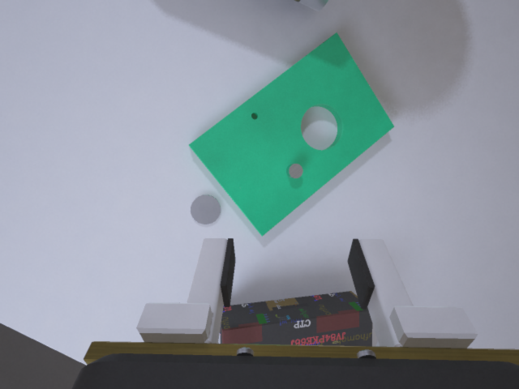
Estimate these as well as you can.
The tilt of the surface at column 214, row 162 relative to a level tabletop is 0°.
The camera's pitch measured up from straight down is 13°.
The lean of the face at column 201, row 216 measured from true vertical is 90°.
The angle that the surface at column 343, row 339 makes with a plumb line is 90°.
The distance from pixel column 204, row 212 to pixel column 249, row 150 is 2 inches.
